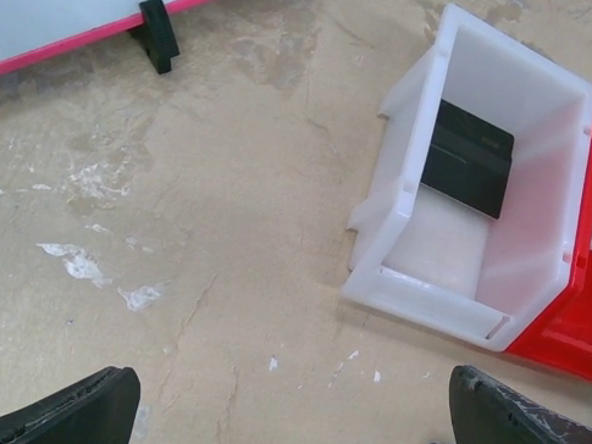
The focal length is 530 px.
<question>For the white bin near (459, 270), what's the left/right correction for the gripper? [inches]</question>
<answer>4 to the right</answer>
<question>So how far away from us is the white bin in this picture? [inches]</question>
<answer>15</answer>
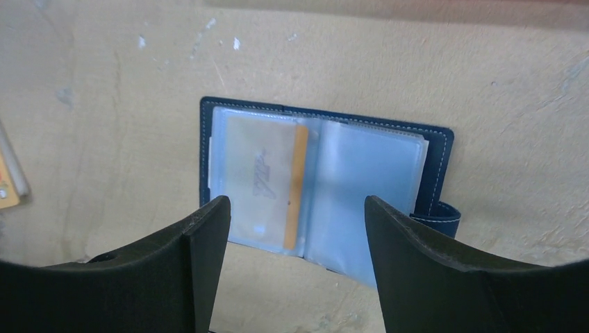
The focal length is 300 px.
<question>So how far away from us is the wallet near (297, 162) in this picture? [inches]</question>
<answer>8</answer>
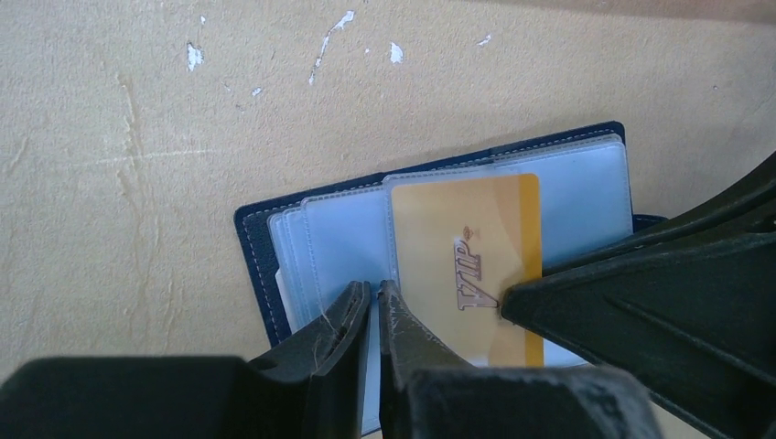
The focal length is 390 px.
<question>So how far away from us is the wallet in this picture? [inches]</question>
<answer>6</answer>
